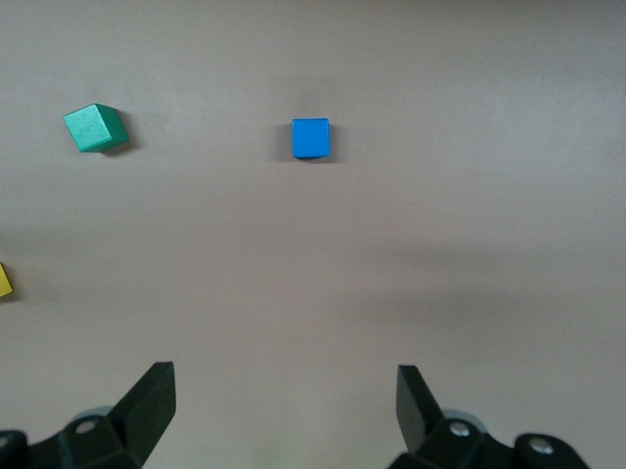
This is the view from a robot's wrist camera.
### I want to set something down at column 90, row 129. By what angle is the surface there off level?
2°

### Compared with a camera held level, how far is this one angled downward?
79°

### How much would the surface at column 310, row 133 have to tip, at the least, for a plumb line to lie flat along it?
89°

